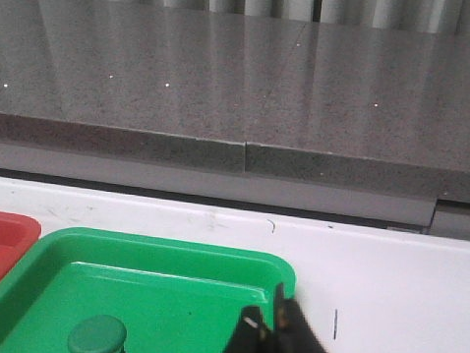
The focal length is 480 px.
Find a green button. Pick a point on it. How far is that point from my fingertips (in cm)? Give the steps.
Where the fingertips would meet: pixel (274, 341), depth ≈ 11.7 cm
Green button: pixel (95, 340), depth ≈ 32.2 cm
Forward = object depth - fingertip depth = 32.2 - 11.7 = 20.5 cm
Right of the fingertips ≈ -11.3 cm
Down from the fingertips ≈ 5.5 cm
Distance = √(forward² + right² + down²) = √(20.5² + (-11.3)² + 5.5²) = 24.0 cm
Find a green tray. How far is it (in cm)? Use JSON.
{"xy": [179, 294], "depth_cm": 47.2}
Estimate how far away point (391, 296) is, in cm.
49.1
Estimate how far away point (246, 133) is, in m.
0.57
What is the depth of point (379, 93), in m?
0.71
